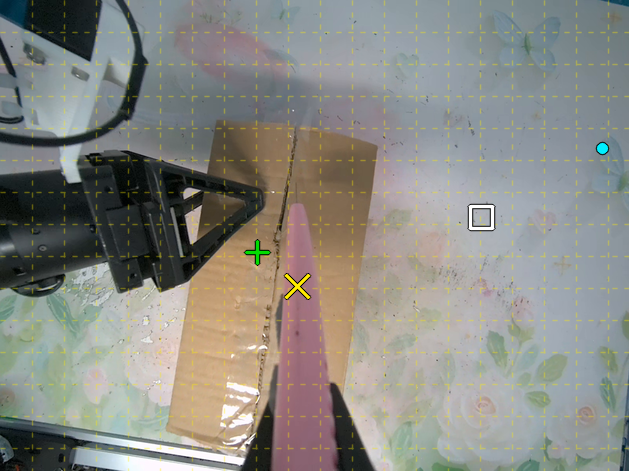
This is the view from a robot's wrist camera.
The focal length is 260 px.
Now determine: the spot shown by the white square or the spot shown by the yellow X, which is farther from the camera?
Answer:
The spot shown by the white square is the farther one.
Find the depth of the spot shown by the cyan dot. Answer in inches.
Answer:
It's roughly 17.0 inches from the lens.
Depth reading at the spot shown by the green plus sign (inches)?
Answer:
I'd say 7.9 inches.
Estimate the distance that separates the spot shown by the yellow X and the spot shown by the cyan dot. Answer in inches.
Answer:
It comes to 22.6 inches.
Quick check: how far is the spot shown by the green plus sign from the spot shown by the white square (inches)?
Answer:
~13.9 inches
